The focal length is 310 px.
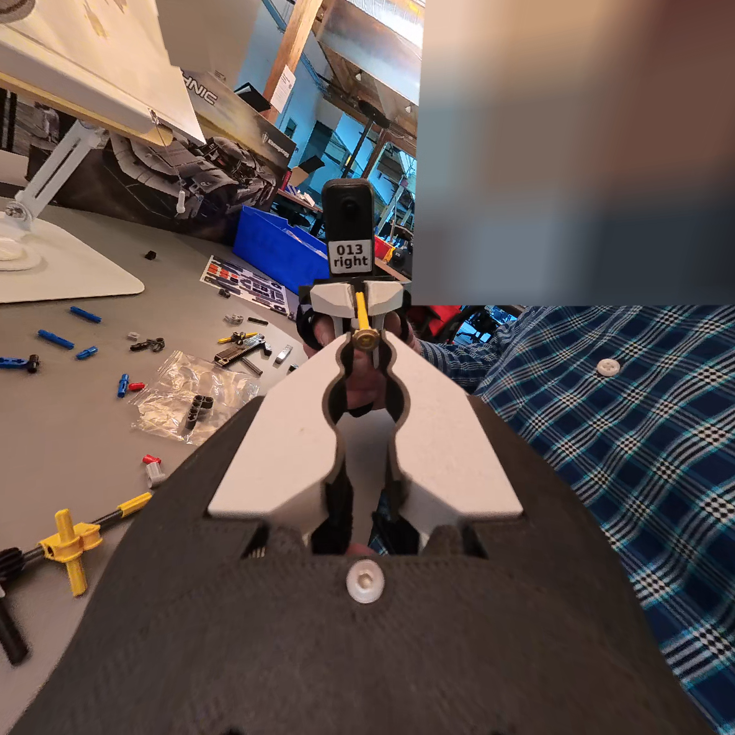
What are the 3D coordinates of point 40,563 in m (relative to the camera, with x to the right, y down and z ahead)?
(-0.152, 0.091, 0.144)

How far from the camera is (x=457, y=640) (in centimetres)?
4.3

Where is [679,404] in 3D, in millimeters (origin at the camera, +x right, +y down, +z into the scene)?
(141, 17, 139)

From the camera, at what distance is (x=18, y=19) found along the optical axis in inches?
7.52

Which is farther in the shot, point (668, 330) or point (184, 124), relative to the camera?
point (184, 124)

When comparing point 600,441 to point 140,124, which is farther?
point 140,124

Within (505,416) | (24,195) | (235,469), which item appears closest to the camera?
(235,469)

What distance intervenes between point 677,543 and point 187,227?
76.4 cm

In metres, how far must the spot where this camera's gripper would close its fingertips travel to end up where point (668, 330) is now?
0.159

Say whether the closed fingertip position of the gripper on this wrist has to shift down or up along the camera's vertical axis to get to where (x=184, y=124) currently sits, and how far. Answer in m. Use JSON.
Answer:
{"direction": "up", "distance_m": 0.284}

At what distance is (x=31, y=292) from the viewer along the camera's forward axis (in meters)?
0.273

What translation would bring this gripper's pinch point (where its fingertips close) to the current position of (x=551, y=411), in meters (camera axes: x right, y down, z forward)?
(0.115, 0.043, 0.042)

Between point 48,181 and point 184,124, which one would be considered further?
point 184,124

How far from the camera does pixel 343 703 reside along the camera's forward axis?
38 mm

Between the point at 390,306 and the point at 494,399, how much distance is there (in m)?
0.129

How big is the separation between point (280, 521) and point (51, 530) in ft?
0.577

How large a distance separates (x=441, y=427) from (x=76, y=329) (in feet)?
1.107

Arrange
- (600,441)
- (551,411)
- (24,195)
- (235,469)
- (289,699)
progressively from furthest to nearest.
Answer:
1. (24,195)
2. (551,411)
3. (600,441)
4. (235,469)
5. (289,699)

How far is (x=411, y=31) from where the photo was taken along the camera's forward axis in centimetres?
305.2

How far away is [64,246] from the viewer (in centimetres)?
35.7

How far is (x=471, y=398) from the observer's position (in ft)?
0.306

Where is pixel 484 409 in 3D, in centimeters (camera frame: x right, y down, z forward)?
(3.4, 1.2, 8.9)

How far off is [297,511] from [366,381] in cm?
19.2

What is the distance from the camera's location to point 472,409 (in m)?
0.090

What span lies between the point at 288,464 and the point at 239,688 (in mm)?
38

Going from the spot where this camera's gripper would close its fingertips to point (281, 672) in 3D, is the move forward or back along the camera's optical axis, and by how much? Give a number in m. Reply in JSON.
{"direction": "back", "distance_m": 0.111}

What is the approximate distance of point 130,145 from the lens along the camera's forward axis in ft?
1.510
